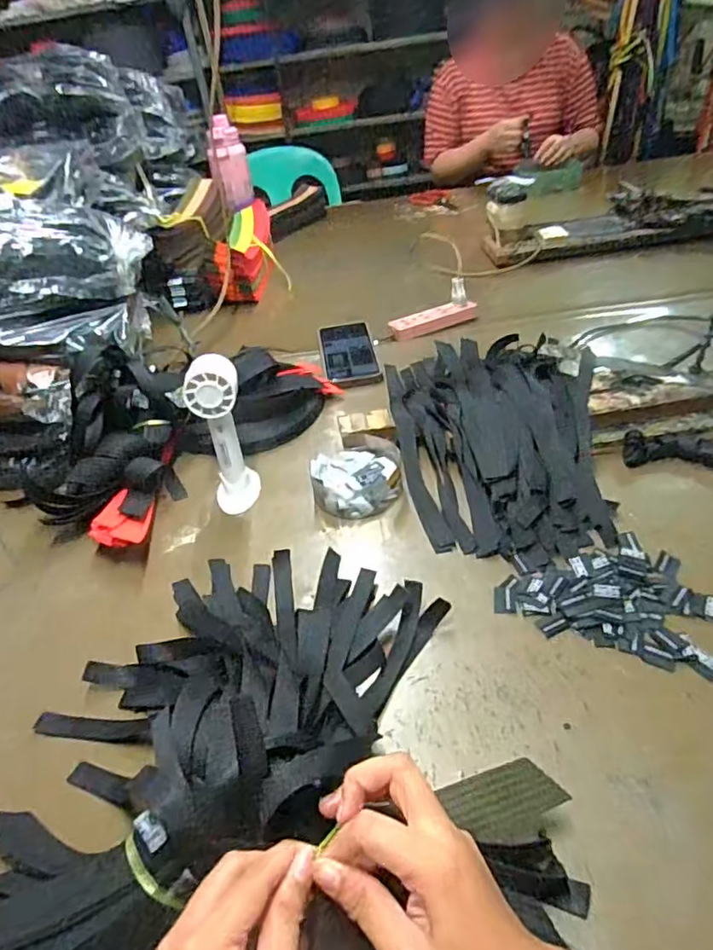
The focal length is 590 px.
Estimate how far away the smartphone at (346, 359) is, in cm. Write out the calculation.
Opposite edges: (344, 323), (356, 386)
Physical size across the line of sight ≈ 9.5 cm
Apparent size = √((356 − 344)² + (386 − 323)²) = 64 px
Depth = focal length × physical size / apparent size = 590 × 9.5 / 64 = 87.6 cm
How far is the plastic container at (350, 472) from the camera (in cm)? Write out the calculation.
Opposite edges: (310, 477), (401, 477)
Physical size across the line of sight ≈ 10.1 cm
Apparent size = 401 − 310 = 91 px
Depth = focal length × physical size / apparent size = 590 × 10.1 / 91 = 65.5 cm
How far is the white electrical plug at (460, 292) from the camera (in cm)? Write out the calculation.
Opposite edges: (459, 276), (459, 305)
Physical size across the line of sight ≈ 4.7 cm
Apparent size = 305 − 276 = 29 px
Depth = focal length × physical size / apparent size = 590 × 4.7 / 29 = 95.6 cm
